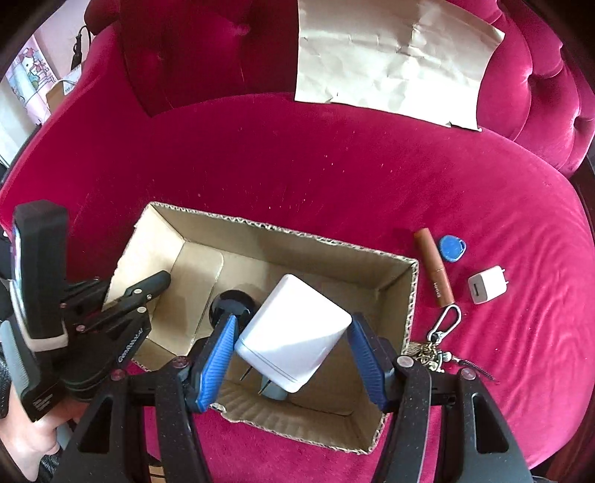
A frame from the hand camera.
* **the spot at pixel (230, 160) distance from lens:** 255 mm
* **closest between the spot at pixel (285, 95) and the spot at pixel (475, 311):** the spot at pixel (475, 311)
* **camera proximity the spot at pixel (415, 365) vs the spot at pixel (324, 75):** the spot at pixel (415, 365)
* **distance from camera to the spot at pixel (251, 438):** 148 mm
